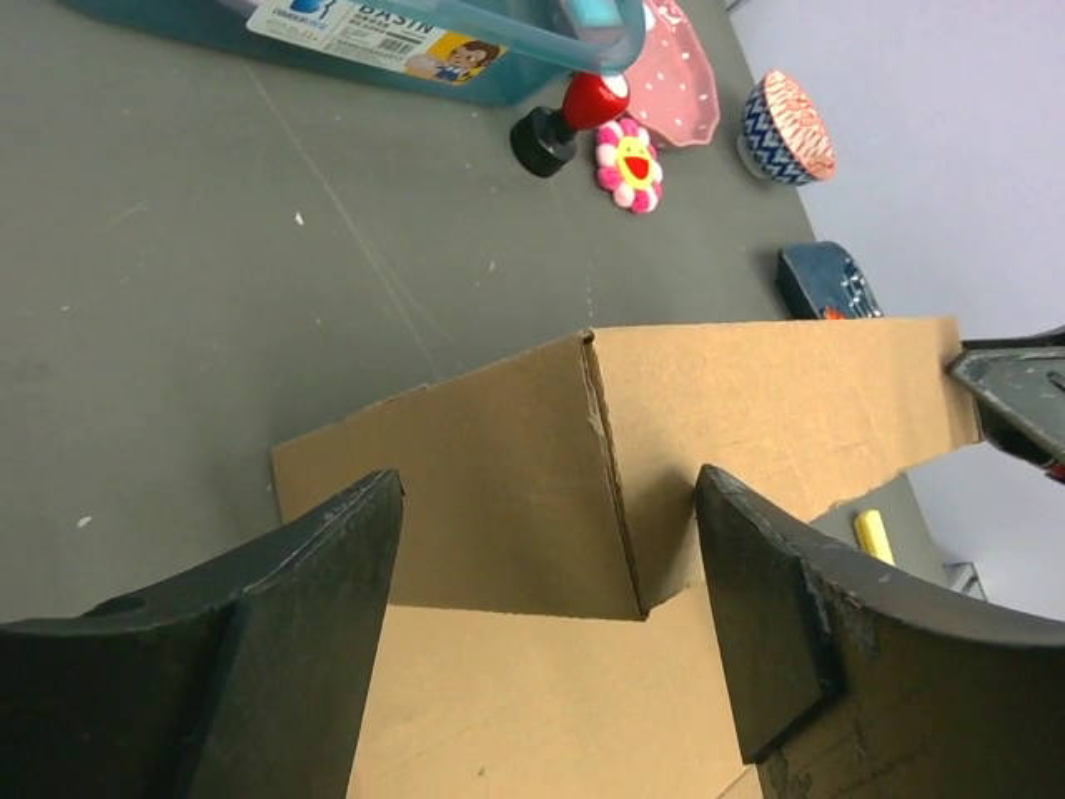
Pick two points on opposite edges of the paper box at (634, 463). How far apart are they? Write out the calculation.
True span ~ 5.9 cm
Opposite edges: (588, 331), (678, 589)
Span in pixels = sqrt((678 - 588)**2 + (589 - 331)**2) = 273 px
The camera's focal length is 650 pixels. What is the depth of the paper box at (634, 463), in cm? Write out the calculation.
Depth = focal length * true span / span in pixels = 650 * 5.9 / 273 = 14.0 cm
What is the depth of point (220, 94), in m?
0.299
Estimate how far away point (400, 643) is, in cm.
27.8
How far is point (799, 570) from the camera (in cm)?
8.8
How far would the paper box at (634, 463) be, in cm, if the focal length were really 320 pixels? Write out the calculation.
Depth = focal length * true span / span in pixels = 320 * 5.9 / 273 = 6.9 cm
